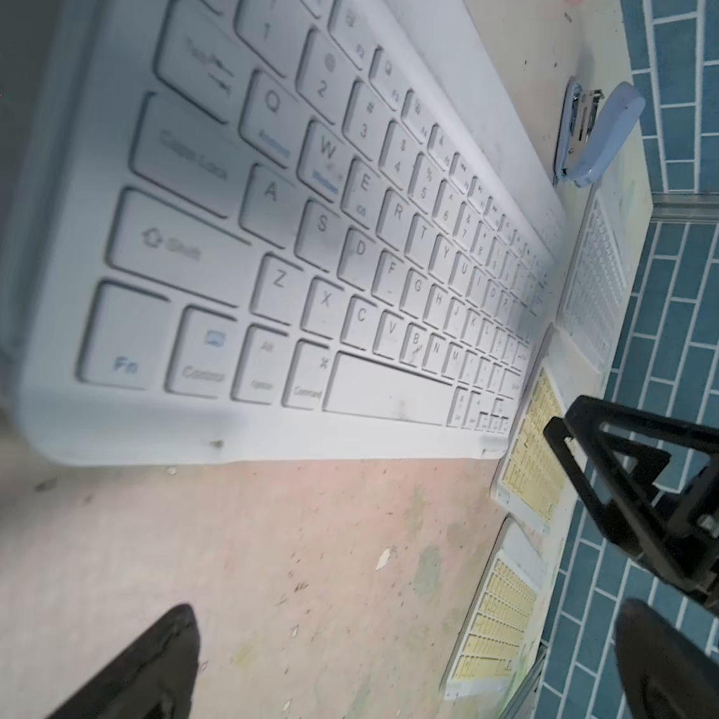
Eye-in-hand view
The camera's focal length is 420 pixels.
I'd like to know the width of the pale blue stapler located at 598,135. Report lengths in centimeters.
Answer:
~4.3 centimeters
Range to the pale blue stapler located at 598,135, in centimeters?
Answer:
~27.5 centimeters
